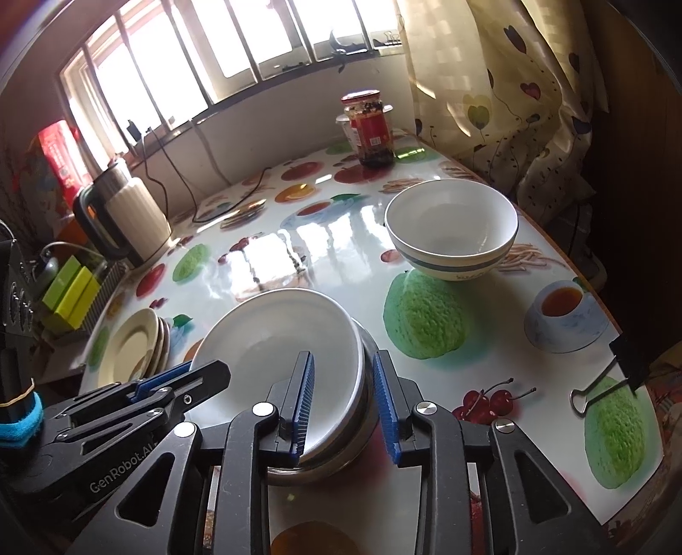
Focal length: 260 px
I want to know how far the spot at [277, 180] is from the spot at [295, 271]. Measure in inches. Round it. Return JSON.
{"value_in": 13}
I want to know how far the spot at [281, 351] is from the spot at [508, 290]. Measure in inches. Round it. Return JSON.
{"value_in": 7}
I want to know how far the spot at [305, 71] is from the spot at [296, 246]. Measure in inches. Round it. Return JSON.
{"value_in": 19}
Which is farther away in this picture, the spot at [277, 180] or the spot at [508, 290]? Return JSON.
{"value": "spot at [277, 180]"}
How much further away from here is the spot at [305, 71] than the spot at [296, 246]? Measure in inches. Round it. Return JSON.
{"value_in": 5}
